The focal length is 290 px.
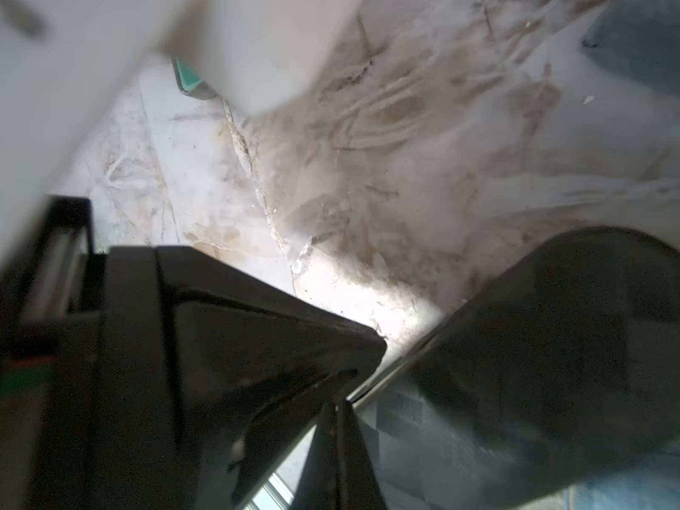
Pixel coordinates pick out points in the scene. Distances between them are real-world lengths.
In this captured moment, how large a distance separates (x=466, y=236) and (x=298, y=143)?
102 mm

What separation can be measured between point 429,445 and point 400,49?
16.2cm

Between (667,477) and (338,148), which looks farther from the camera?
(338,148)

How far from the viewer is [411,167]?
13.9 centimetres

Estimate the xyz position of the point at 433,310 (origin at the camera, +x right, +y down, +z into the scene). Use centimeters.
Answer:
(4.7, 2.6, 14.3)

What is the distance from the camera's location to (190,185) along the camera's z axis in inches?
8.27

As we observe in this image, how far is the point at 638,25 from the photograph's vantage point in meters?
0.080

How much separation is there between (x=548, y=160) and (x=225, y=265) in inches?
5.00

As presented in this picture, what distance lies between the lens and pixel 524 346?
97 mm

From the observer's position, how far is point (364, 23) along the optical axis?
14.1 centimetres

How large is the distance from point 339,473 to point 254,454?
1.29 inches

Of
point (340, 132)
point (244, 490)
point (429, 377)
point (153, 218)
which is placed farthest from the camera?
point (153, 218)

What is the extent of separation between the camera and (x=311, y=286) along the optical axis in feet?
0.570

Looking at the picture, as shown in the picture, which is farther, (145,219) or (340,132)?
(145,219)

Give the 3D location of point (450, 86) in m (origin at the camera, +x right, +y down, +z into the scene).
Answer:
(0.049, -0.070, 0.128)

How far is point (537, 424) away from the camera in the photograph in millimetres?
95

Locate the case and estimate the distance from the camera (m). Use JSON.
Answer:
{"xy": [575, 354], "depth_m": 0.090}

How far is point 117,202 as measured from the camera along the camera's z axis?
0.255m
